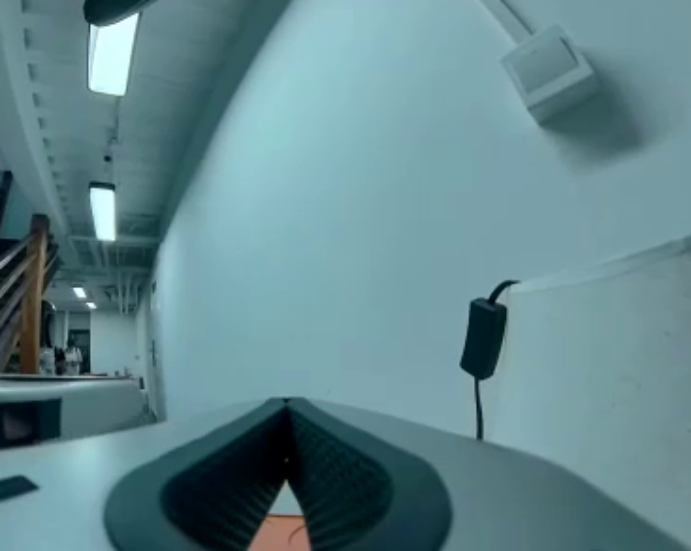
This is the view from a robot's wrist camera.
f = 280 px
Need depth of point (315, 354) from the camera. Reply in plain English.
=> In camera coordinates, point (315, 354) has a depth of 0.618 meters.
Can you estimate how far point (189, 79) is from point (415, 363)? Reply in plain English.
=> Point (189, 79) lies at a distance from point (415, 363) of about 1.900 meters.
What's the distance to point (189, 79) from the camera position? Reply in plain English.
=> The range from the camera to point (189, 79) is 1.319 meters.
Let me check the distance from point (258, 489) to point (74, 298). Reply in plain English.
=> The actual distance between point (258, 489) and point (74, 298) is close to 4.409 meters.
what depth is point (289, 110) at
Reply in plain English.
=> The scene depth at point (289, 110) is 0.720 meters.
I'm checking: point (74, 298) further than 1 meter from the camera?
=> Yes
What's the camera's distance to point (258, 59)? Reply in plain English.
=> Point (258, 59) sits 0.902 meters from the camera.
With point (258, 489) as zero, what's the depth of point (415, 363)? Reply in plain English.
=> Along the viewing axis, point (415, 363) lies beyond point (258, 489) by 0.348 meters.
